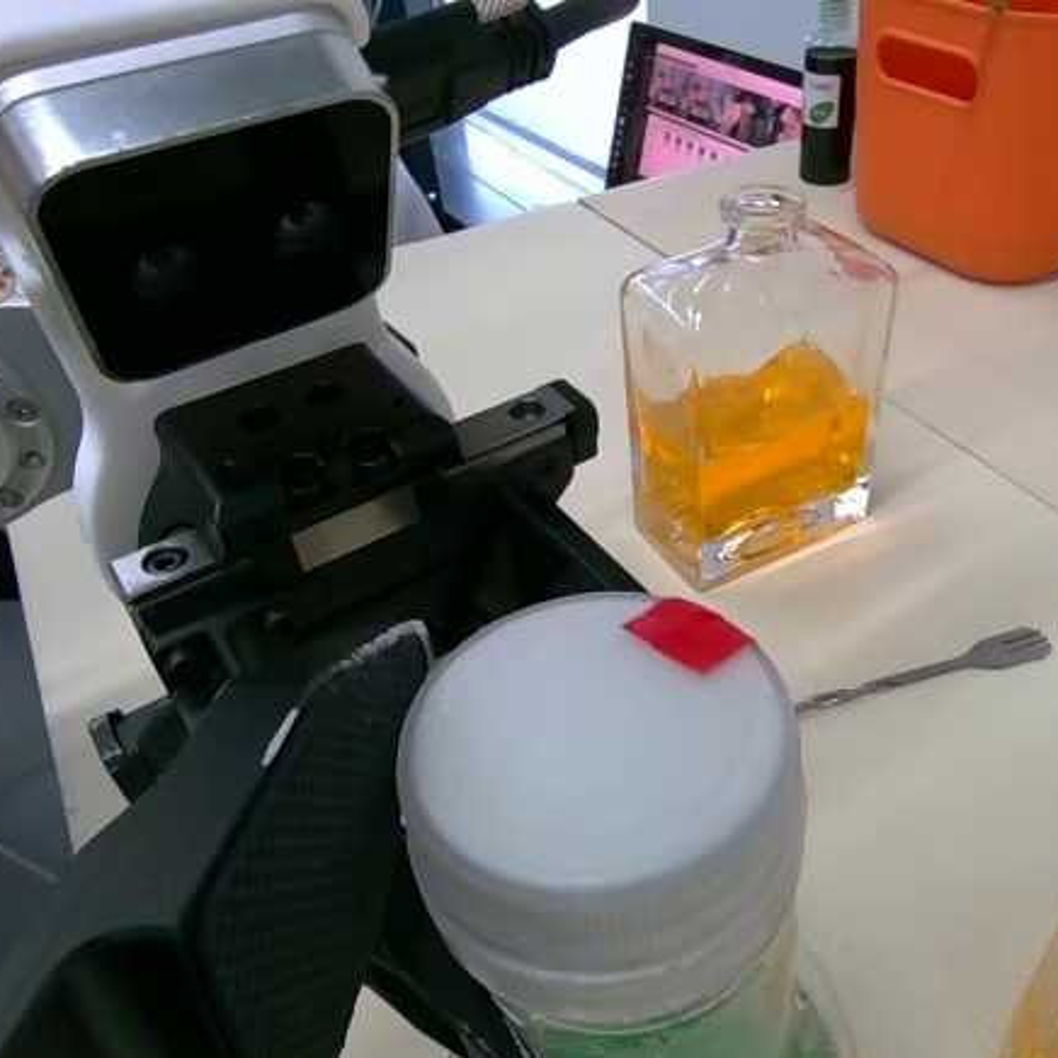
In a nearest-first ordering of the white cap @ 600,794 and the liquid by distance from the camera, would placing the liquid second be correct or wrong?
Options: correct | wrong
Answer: correct
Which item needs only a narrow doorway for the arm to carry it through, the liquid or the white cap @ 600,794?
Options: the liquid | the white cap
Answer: the white cap
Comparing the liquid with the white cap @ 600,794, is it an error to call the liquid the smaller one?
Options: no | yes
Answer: yes
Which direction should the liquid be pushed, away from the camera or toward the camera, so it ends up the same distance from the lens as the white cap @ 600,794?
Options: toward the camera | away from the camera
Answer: toward the camera
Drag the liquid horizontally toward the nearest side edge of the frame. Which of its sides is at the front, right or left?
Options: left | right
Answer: right
